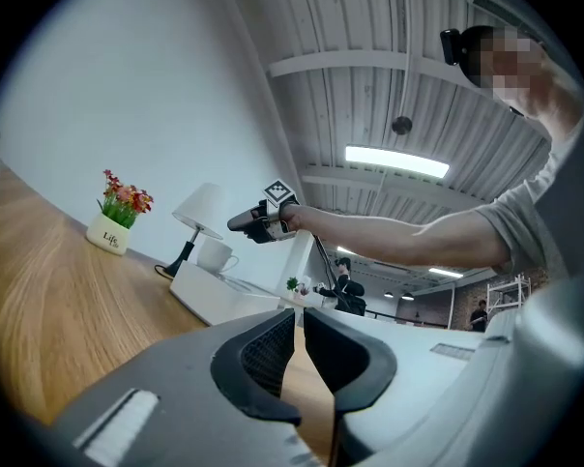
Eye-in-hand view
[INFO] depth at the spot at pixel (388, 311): 3485 millimetres
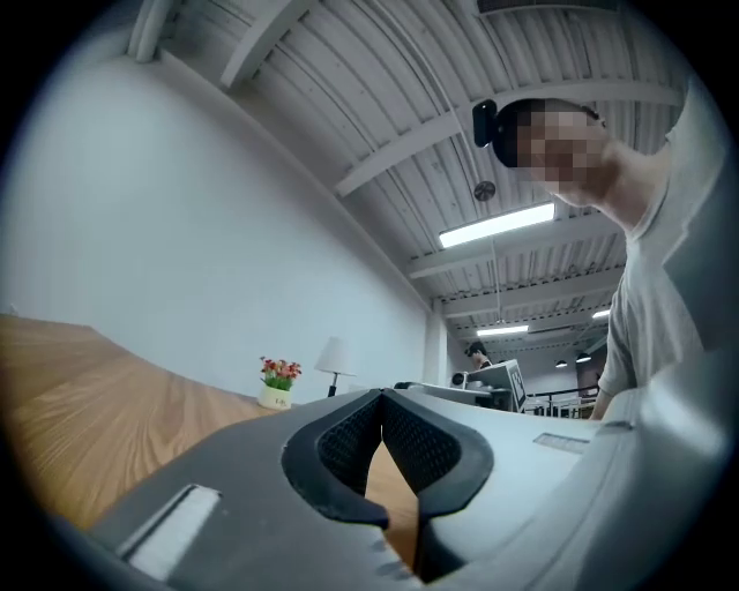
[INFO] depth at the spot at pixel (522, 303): 2568 millimetres
